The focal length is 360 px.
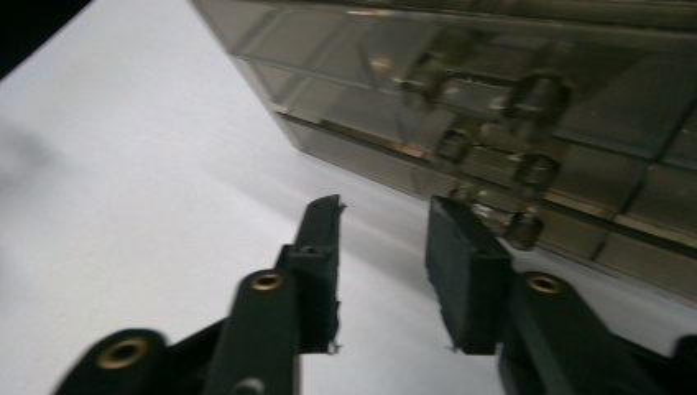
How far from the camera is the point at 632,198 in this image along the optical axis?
3.51 inches

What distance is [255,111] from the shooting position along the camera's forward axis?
0.243m

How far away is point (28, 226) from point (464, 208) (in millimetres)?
326

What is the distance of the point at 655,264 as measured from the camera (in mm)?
106

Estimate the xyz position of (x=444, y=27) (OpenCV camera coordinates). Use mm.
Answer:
(22, -38, 80)

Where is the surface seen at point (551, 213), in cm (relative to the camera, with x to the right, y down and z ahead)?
(6.6, 0.5, 11.5)

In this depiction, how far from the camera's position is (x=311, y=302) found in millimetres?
72

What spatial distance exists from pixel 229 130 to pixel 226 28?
0.112m

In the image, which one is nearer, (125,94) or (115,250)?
(115,250)

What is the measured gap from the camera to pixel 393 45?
0.094 m

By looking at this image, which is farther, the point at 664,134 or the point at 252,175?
the point at 252,175

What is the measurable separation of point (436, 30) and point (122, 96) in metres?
0.334

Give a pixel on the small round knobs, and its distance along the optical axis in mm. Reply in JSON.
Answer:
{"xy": [538, 92], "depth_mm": 71}

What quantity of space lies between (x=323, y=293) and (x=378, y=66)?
68 mm

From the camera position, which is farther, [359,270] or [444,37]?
[359,270]

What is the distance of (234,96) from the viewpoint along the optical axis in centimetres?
26.1

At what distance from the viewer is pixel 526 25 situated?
6.9 cm

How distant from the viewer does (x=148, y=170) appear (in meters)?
0.253
